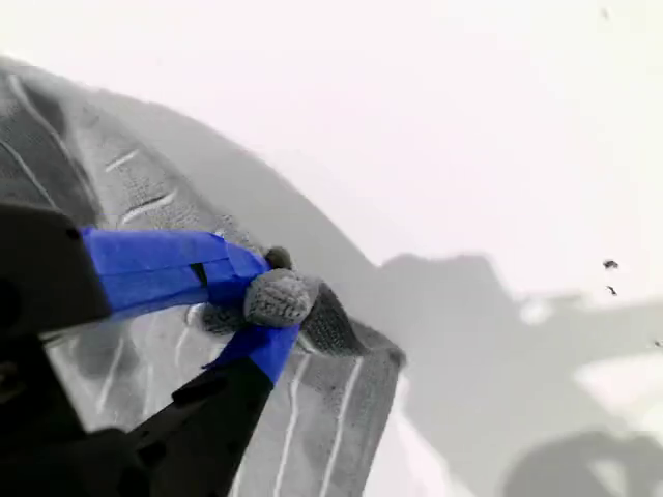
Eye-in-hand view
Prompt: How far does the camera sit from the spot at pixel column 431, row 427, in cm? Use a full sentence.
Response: By my estimate, the spot at pixel column 431, row 427 is 19.5 centimetres from the camera.

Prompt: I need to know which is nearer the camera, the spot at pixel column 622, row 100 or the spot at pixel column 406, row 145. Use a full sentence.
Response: Of the spot at pixel column 622, row 100 and the spot at pixel column 406, row 145, the shallower in depth is the spot at pixel column 622, row 100.

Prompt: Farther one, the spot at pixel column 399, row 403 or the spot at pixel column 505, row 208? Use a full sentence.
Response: Of the spot at pixel column 399, row 403 and the spot at pixel column 505, row 208, the more distant from the viewpoint is the spot at pixel column 399, row 403.

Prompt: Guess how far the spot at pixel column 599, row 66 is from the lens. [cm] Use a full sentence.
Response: Seen from the camera, the spot at pixel column 599, row 66 lies at a depth of 14.6 centimetres.

